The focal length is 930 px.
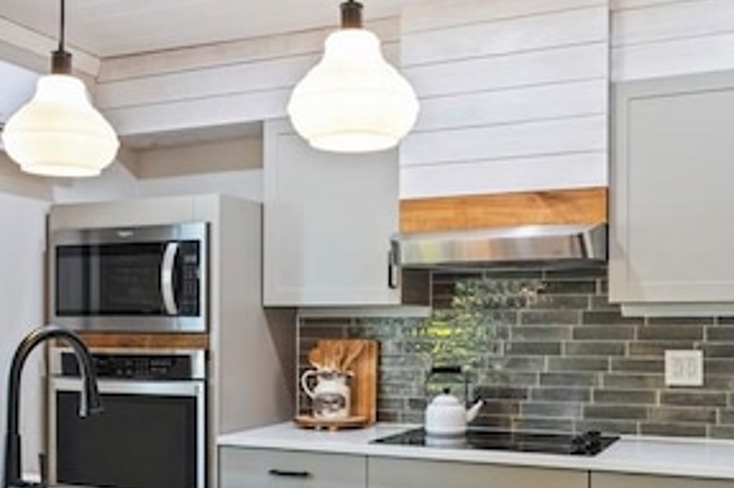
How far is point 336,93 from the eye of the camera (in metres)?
1.66

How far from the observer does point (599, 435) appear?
3.26 m

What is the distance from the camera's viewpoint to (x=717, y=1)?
10.0ft

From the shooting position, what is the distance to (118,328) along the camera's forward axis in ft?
11.8

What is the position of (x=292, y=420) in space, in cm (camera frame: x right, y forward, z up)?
(-31, 384, -75)

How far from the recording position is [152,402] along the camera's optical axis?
3492 mm

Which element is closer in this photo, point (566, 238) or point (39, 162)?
point (39, 162)

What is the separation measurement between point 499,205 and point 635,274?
0.51 m

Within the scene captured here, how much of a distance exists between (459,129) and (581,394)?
1.07 metres

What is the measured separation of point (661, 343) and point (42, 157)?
226cm

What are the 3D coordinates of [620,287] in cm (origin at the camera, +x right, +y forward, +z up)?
(84, 307, -15)

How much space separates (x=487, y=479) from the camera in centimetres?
294

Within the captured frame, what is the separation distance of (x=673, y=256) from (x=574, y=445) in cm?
70

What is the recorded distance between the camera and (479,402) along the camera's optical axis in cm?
352

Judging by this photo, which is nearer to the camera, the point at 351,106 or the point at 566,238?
the point at 351,106

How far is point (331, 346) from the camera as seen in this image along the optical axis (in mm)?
3843

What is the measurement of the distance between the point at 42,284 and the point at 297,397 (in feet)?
3.78

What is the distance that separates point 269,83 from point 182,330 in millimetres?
1041

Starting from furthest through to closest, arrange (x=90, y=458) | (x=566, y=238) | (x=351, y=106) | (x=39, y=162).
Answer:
(x=90, y=458) → (x=566, y=238) → (x=39, y=162) → (x=351, y=106)

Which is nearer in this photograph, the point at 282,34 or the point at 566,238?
the point at 566,238

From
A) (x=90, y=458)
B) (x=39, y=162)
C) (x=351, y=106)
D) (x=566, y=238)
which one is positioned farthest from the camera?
(x=90, y=458)

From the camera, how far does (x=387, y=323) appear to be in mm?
3787

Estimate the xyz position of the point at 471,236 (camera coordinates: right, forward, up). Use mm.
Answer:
(360, 3191, 21)
